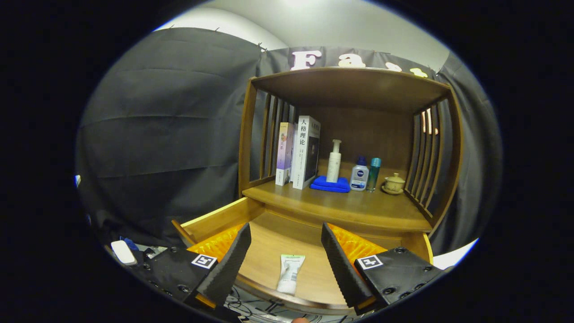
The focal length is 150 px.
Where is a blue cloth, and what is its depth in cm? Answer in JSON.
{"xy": [339, 186], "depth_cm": 45.8}
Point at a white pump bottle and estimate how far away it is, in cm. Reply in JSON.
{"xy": [333, 166], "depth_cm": 50.9}
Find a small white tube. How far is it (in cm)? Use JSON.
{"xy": [292, 260], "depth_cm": 26.4}
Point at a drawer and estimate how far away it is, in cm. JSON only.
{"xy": [284, 233], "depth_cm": 36.6}
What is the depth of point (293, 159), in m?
0.497
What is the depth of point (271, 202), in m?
0.357
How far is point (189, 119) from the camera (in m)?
0.654
